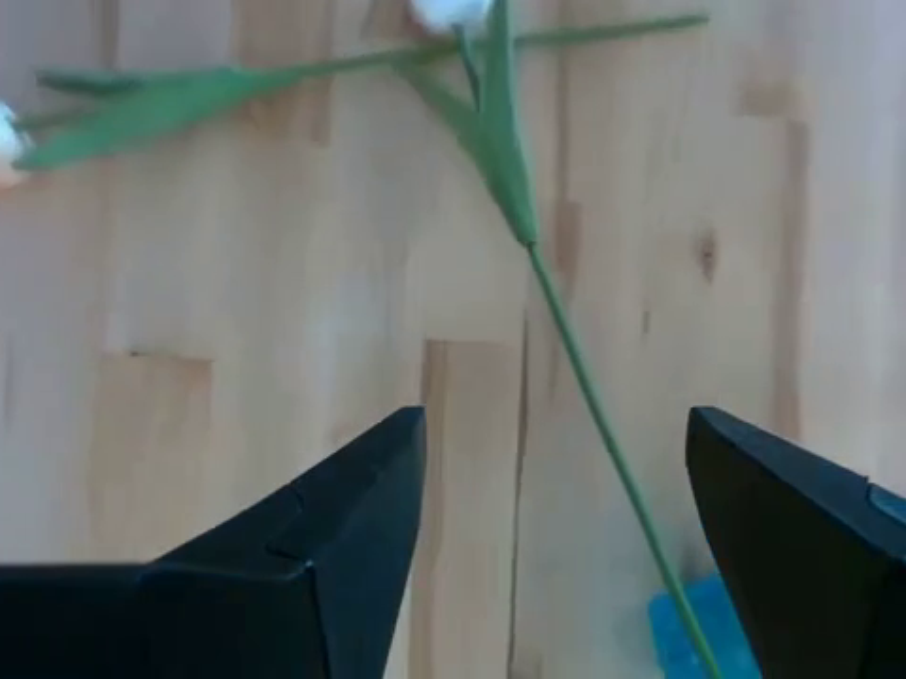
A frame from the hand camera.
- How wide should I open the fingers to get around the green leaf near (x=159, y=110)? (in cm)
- 2.1 centimeters
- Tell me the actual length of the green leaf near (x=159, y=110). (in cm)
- 10.1 centimeters
